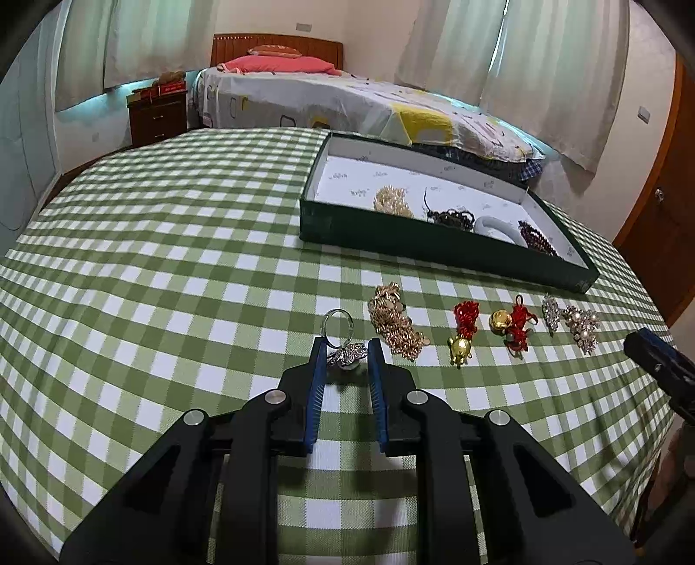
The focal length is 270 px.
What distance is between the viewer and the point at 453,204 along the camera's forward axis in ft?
0.99

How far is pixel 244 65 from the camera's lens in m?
1.35

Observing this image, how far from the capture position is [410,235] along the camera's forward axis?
192mm

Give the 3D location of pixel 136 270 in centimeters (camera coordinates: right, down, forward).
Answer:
(-15.4, -0.8, 15.0)

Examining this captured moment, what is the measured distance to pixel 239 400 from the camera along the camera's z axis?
11.1cm

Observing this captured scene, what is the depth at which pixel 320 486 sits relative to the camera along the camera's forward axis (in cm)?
8.9

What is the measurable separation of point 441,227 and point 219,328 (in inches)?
6.38

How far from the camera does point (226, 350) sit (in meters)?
0.13

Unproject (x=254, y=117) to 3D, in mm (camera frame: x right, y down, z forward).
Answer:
(-377, -658, 891)

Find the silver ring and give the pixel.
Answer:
(340, 337)

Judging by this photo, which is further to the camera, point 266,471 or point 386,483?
point 386,483

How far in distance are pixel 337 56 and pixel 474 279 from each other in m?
3.00

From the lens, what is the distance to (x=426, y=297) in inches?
7.15

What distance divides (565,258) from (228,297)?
0.38 m

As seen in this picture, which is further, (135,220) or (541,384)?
(135,220)

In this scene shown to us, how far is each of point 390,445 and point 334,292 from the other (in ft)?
0.38

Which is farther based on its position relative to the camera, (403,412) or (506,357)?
(506,357)

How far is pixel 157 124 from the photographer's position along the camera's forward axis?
4.286 feet
